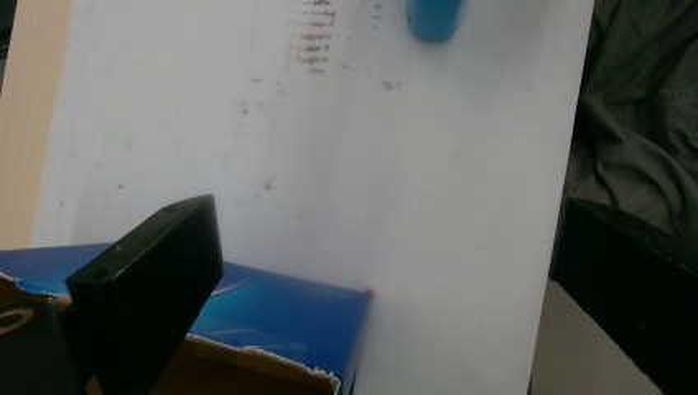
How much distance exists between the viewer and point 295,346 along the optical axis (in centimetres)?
18.1

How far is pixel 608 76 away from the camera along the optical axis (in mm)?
415

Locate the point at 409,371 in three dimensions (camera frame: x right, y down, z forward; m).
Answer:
(0.053, 0.153, 0.314)

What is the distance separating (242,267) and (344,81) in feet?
0.644

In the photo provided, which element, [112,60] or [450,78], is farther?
[112,60]

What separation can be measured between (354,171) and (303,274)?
0.105m

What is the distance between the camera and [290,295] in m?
0.271

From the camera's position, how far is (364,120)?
0.327 m

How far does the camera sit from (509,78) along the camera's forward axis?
0.312m

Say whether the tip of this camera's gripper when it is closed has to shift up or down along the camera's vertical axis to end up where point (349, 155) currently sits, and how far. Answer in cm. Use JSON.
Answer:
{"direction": "up", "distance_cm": 4.6}

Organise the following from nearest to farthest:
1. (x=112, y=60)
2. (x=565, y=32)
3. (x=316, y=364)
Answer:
(x=316, y=364)
(x=565, y=32)
(x=112, y=60)

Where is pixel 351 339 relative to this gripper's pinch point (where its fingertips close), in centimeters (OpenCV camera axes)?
(-0.8, 7.4, 9.2)

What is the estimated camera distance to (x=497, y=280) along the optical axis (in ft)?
1.009

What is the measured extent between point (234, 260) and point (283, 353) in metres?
0.185

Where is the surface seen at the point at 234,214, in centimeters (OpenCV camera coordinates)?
(-10.9, 1.6, 34.0)

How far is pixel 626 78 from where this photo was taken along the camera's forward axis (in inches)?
16.37

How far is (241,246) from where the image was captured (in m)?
0.338

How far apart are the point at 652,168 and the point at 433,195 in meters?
0.241

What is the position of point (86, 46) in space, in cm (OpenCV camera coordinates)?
(-27.3, -15.7, 36.8)

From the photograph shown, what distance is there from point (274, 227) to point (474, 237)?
181mm

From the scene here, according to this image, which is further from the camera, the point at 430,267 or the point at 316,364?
the point at 430,267

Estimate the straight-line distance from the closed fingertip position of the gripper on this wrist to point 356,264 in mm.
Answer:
216

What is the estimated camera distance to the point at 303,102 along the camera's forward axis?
0.335 meters

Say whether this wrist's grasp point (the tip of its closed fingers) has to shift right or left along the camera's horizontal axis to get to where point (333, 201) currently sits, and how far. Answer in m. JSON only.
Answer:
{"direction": "left", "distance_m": 0.024}

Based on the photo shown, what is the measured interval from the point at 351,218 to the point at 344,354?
0.507 ft

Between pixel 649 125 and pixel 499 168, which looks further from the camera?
pixel 649 125

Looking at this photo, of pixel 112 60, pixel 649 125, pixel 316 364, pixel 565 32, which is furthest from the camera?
pixel 649 125
